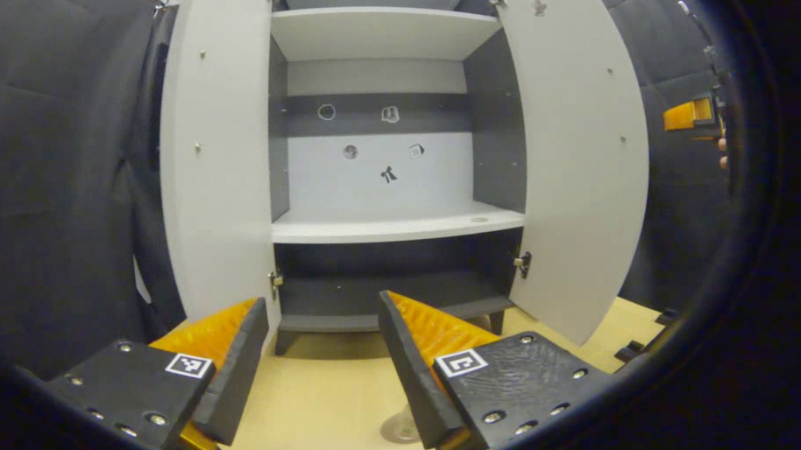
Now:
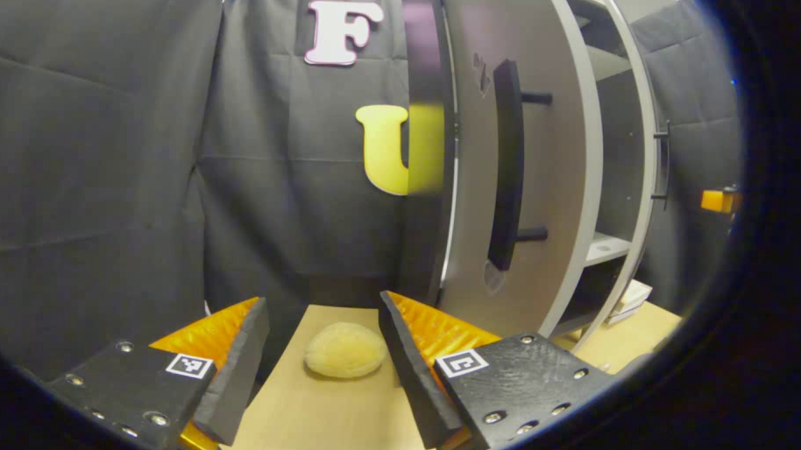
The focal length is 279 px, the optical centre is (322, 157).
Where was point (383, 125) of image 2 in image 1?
hidden
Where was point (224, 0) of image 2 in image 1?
[155, 16]
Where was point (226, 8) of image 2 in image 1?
[155, 23]
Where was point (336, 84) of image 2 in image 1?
hidden
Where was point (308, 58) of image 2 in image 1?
hidden
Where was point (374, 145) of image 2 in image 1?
hidden
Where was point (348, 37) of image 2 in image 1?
hidden
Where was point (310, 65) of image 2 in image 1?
hidden
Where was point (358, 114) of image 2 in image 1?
hidden
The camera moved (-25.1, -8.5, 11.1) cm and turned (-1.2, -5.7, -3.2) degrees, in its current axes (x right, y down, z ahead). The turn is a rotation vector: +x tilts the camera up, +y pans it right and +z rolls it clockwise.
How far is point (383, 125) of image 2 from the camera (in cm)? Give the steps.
In image 1: hidden, so can't triangulate
Depth: about 84.1 cm
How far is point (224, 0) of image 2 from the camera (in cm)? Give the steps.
In image 1: (155, 16)
Lens distortion: too large to triangulate
Depth: about 103.3 cm
